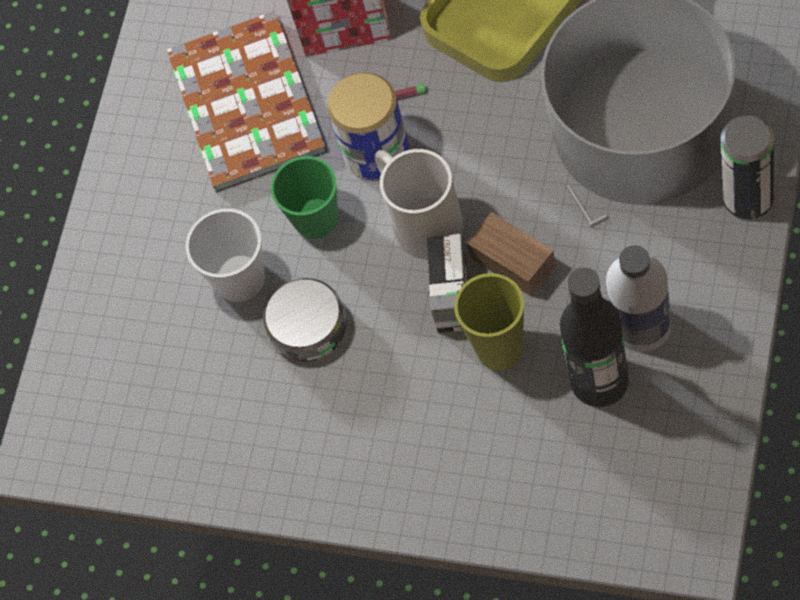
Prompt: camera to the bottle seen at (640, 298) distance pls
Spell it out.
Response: two hundred thirty-four centimetres

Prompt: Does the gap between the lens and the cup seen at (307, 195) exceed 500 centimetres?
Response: no

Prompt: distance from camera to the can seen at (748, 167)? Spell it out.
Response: two hundred thirty-eight centimetres

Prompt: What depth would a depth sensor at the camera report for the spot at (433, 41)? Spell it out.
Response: two hundred sixty-two centimetres

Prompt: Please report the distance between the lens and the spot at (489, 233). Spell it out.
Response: two hundred forty-eight centimetres

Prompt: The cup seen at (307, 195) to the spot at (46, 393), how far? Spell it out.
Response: thirty-five centimetres

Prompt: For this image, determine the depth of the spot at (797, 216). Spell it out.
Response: three hundred forty centimetres

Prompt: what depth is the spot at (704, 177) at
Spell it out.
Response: two hundred fifty centimetres

